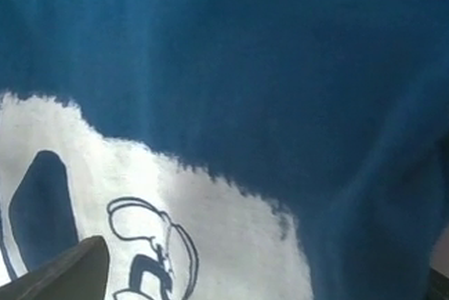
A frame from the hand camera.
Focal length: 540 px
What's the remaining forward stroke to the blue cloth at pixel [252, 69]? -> 1.4 cm
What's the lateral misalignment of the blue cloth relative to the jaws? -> Right 0.6 cm
